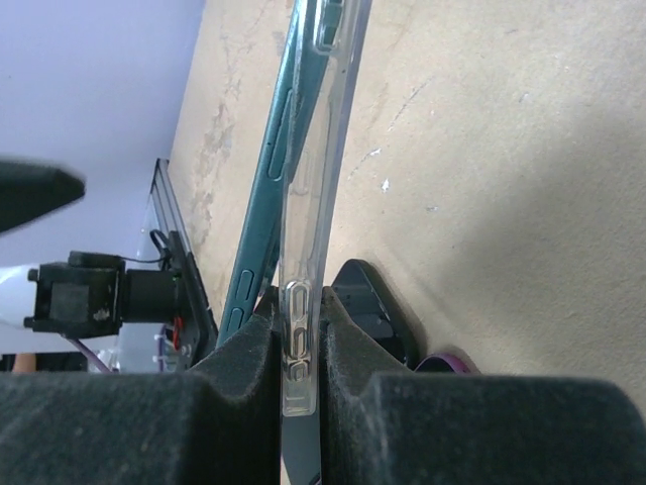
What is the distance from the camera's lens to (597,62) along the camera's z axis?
0.481ft

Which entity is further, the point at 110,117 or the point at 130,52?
the point at 110,117

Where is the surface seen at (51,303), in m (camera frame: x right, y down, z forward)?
(-0.266, 0.060, 0.415)

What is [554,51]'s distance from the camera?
0.160 meters

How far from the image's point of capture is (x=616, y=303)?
13.5 centimetres

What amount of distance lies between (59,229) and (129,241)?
0.113 meters

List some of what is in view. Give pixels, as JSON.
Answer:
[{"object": "clear phone case", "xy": [318, 132]}]

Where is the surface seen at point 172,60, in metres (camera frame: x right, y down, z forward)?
(-0.216, -0.260, 0.618)

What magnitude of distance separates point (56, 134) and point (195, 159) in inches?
9.43

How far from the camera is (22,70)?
554 mm

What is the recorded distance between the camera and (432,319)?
0.643ft

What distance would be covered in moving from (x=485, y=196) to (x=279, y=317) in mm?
110

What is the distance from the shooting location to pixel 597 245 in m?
0.142

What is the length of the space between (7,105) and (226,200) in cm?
38.1

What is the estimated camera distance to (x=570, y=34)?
0.155 meters

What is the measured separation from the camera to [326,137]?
0.085 meters

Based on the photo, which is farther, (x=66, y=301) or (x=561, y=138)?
(x=66, y=301)

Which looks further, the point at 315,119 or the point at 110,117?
the point at 110,117
